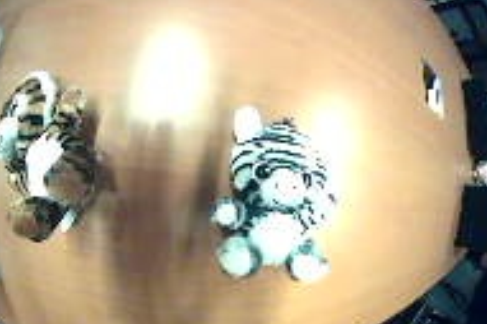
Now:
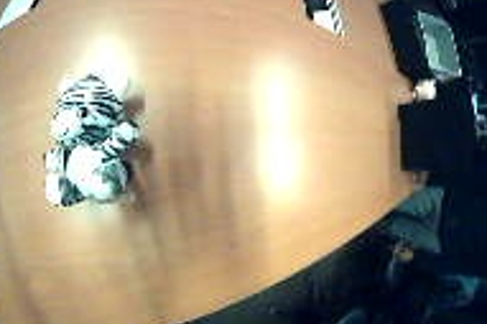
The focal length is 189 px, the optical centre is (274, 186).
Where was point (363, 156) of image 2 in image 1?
[436, 233]
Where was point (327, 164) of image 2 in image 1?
[416, 240]
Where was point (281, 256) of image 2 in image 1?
[366, 317]
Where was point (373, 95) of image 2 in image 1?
[451, 176]
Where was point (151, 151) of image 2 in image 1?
hidden
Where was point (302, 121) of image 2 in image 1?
[411, 201]
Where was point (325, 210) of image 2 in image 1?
[403, 280]
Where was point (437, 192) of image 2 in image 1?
[475, 268]
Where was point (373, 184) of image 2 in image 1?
[435, 258]
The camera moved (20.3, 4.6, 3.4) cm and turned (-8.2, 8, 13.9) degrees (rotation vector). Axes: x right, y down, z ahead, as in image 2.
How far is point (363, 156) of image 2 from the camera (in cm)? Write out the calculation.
In image 1: (436, 233)
Lens distortion: too large to triangulate
Estimated depth: about 53.2 cm
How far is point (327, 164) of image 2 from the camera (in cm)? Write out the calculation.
In image 1: (416, 240)
Lens distortion: too large to triangulate
Estimated depth: about 44.3 cm
